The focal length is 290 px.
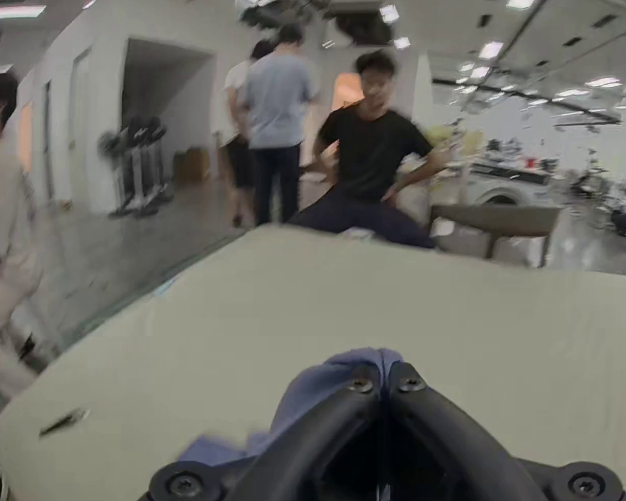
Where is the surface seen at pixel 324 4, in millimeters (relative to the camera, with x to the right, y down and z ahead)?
(-93, -5051, 4636)

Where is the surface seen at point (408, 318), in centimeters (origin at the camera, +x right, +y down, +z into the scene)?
(21.3, 15.9, 63.1)

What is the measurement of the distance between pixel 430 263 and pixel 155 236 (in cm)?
273.4

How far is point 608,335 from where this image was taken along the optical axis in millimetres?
441

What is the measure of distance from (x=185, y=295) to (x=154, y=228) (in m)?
2.677

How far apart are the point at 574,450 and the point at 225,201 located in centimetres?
406.4

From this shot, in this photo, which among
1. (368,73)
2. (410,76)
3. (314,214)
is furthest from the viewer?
(410,76)

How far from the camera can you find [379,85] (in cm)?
114.9

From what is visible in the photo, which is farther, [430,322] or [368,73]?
[368,73]

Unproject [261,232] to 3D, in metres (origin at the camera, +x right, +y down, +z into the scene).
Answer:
(-0.202, -0.067, 1.125)

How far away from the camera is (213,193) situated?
14.184ft

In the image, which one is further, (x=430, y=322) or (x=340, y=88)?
(x=340, y=88)

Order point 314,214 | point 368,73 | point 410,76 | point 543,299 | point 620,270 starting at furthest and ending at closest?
point 410,76, point 620,270, point 314,214, point 368,73, point 543,299

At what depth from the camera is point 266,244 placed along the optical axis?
1.023 meters

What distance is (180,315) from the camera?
63.7cm

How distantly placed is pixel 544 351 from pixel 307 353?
0.502 meters

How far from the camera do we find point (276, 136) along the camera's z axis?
187.3 cm

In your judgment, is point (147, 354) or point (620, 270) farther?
point (620, 270)

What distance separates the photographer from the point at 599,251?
229.2 centimetres

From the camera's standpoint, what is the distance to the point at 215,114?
16.069ft

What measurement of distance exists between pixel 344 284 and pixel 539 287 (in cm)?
61.2

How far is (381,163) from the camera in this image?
4.533 ft

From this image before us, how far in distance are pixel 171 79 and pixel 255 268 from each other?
6.105 m
